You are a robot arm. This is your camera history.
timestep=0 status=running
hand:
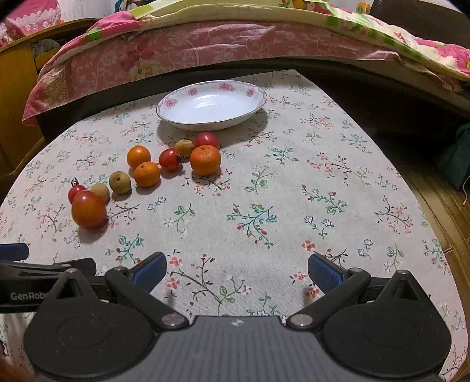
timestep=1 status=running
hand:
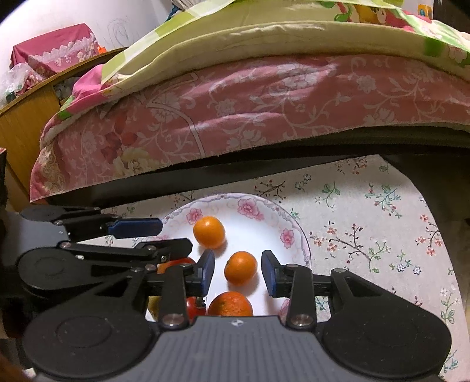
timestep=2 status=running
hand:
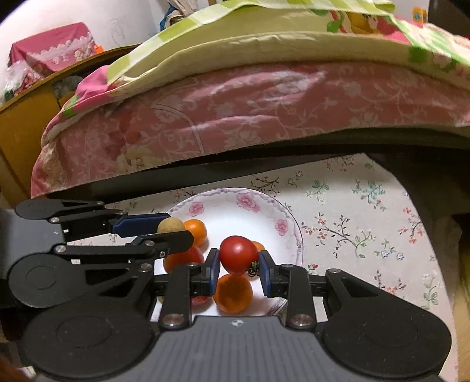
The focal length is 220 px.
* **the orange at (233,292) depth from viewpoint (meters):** 0.173
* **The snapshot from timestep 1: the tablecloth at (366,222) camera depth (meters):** 0.205
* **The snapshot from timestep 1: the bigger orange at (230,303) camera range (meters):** 0.152
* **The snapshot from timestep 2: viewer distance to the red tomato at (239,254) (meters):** 0.132
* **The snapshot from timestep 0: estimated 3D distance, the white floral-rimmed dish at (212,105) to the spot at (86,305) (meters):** 0.378
